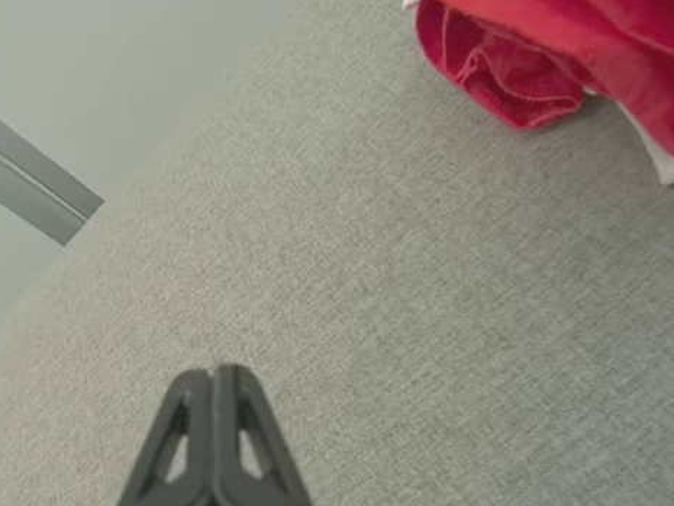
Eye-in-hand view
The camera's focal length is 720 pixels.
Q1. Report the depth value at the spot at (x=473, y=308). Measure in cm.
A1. 20.7

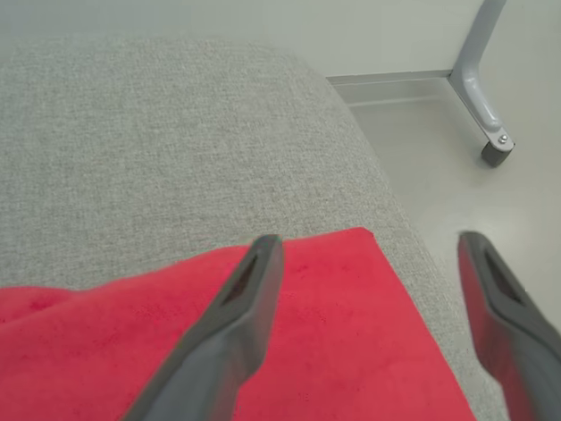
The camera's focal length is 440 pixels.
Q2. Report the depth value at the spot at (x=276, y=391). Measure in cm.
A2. 16.0

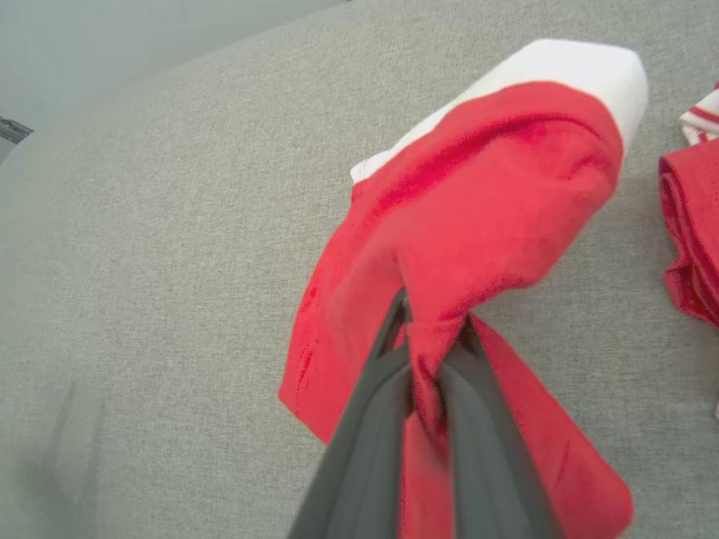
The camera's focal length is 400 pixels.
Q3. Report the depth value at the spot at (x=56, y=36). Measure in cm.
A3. 79.9

